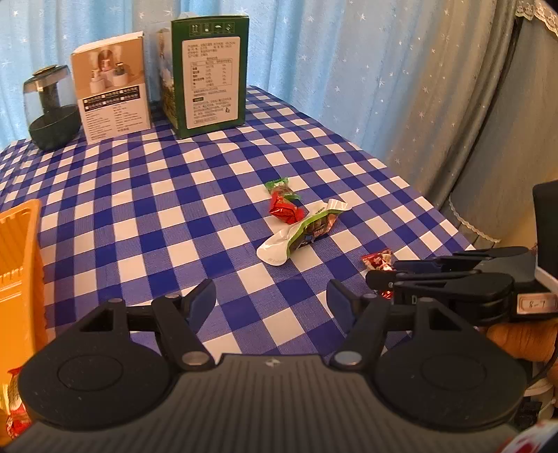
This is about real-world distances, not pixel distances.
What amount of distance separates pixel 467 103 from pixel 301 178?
0.974 metres

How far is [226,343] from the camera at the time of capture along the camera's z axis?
19.4 centimetres

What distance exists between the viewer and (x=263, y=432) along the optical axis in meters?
0.038

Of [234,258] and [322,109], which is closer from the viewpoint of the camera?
[234,258]

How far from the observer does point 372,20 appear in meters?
0.575

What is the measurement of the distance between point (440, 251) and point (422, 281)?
169mm

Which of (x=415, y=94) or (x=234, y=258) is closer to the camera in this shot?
(x=234, y=258)

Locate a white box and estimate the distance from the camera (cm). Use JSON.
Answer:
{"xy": [114, 87], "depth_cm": 34.9}

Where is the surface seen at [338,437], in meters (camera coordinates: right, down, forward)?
(0.013, 0.041, 0.035)

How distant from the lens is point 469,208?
93.2cm

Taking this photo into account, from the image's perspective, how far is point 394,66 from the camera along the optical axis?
0.721 m

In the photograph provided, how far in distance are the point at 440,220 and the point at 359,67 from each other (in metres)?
0.612

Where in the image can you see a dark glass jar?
(51, 108)

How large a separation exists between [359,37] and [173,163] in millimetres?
683

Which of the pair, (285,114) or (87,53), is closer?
(87,53)

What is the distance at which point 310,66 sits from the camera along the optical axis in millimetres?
689

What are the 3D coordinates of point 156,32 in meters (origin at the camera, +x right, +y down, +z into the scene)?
(-0.206, -0.334, 0.340)

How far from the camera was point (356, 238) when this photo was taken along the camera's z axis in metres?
0.289

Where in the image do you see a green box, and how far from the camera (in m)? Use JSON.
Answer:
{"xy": [209, 73], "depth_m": 0.353}

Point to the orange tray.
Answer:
(21, 275)

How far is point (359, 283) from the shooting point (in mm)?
247
